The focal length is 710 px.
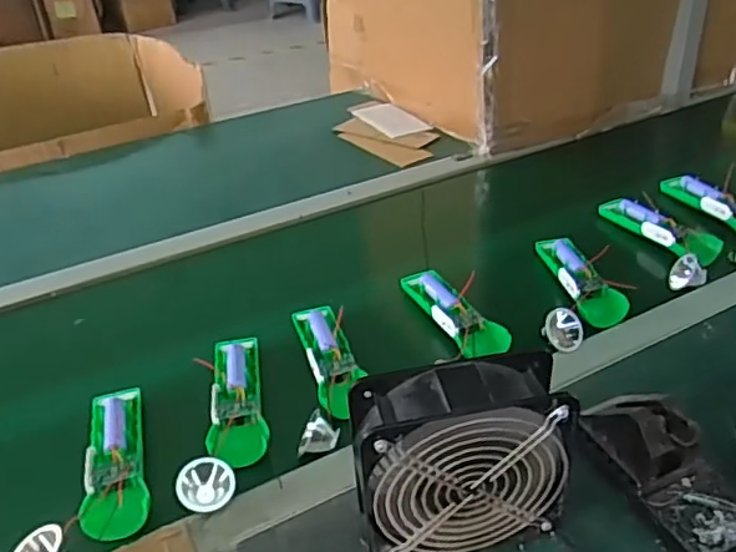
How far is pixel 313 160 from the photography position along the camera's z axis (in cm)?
105.6

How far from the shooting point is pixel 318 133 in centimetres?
108.4

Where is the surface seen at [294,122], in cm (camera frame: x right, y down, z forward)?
(-11.3, -23.7, 111.3)

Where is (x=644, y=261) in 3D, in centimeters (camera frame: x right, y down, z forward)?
(31.2, -1.7, 78.9)

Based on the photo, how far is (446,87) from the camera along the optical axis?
39.30 inches

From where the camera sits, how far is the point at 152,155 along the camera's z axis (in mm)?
1128

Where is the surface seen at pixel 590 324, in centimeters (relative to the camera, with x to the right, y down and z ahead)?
(21.9, 4.8, 69.1)

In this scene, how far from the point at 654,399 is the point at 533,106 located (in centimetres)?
51.1

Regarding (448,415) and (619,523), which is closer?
(448,415)

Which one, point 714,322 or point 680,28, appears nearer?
point 714,322

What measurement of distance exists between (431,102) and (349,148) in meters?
0.140

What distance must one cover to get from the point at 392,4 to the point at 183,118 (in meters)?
0.380

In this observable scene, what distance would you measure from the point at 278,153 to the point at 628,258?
1.781 feet

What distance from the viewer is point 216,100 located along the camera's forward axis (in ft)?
9.257

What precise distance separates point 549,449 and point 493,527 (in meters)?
0.082

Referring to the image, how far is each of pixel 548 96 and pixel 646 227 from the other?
0.255m

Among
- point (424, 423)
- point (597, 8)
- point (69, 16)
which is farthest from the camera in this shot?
point (69, 16)

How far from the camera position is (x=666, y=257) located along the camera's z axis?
29.77 inches

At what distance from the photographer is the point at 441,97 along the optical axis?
3.364 ft

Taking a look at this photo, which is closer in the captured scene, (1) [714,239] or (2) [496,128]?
(1) [714,239]

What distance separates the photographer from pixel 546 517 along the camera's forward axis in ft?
1.697

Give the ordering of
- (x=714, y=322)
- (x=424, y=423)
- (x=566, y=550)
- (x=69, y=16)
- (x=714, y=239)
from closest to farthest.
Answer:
(x=424, y=423) → (x=566, y=550) → (x=714, y=322) → (x=714, y=239) → (x=69, y=16)

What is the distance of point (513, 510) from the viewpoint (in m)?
0.497
